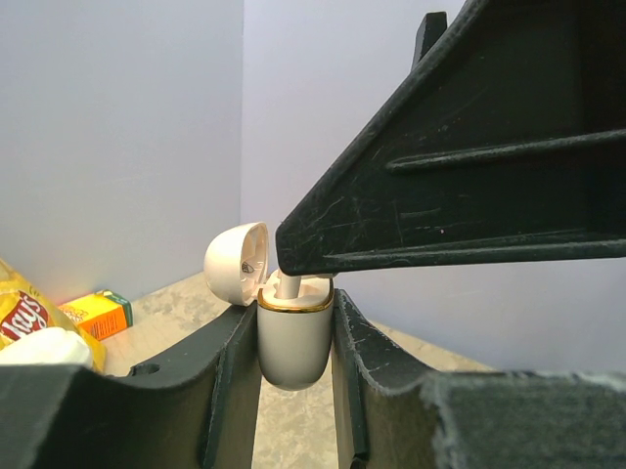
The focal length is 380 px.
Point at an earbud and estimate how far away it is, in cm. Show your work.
Position in the image: (294, 305)
Endpoints: (236, 228), (324, 370)
Size in pixels = sqrt((324 - 236)**2 + (370 - 228)**2) = 167 px
Actual size ~ 4.9 cm
Depth = focal length * actual size / size in pixels = 380 * 4.9 / 167 = 11.1 cm
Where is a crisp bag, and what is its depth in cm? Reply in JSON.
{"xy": [26, 312], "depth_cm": 44.8}
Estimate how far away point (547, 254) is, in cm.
7.9
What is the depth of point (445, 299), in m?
0.710
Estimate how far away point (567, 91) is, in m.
0.082
